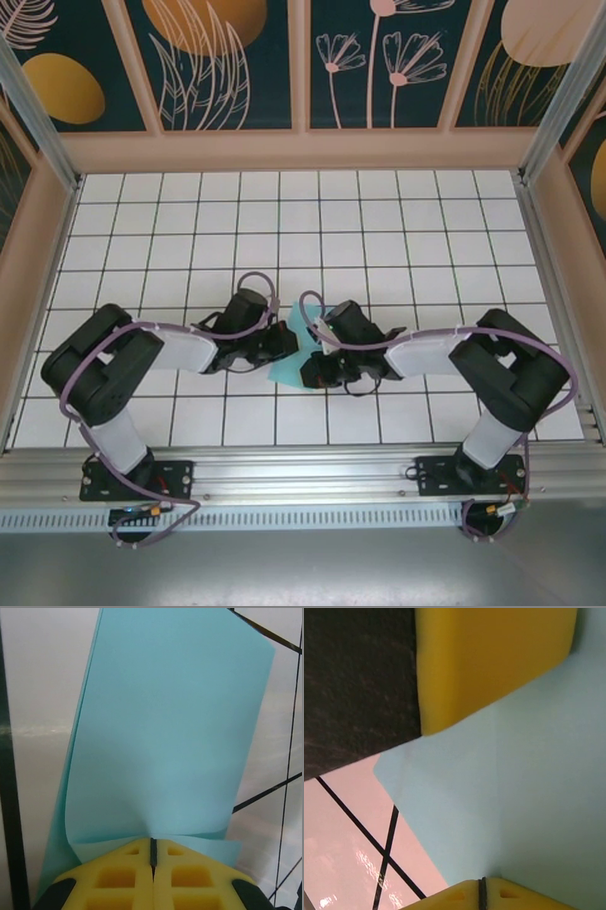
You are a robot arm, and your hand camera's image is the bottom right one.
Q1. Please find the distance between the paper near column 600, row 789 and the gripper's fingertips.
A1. 49 mm

